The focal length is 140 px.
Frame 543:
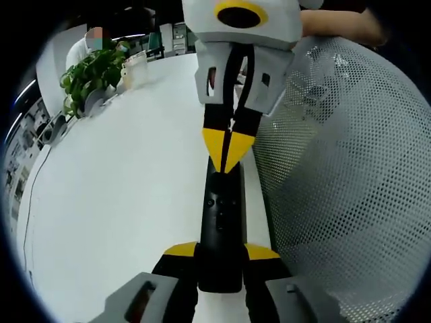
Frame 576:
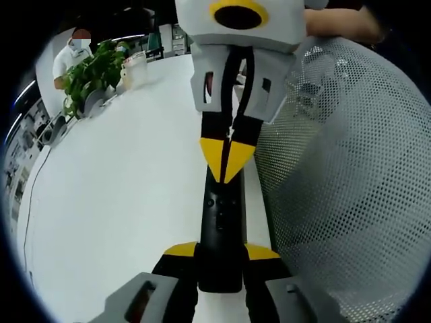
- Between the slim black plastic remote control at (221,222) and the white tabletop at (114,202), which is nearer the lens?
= slim black plastic remote control
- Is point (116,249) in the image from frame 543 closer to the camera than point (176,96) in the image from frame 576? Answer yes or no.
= Yes.
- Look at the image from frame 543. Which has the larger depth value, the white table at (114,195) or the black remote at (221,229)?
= white table
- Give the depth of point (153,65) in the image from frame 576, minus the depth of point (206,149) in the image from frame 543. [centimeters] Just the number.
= 55.5
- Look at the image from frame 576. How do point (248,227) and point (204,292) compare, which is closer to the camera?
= point (204,292)
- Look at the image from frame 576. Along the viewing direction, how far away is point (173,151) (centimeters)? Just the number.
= 19.5
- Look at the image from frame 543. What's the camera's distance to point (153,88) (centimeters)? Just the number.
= 36.5
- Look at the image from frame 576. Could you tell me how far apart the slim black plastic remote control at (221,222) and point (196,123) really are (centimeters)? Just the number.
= 17.9
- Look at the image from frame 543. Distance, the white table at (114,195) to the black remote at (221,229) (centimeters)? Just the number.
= 15.0
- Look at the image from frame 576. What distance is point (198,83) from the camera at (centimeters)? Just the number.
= 9.5
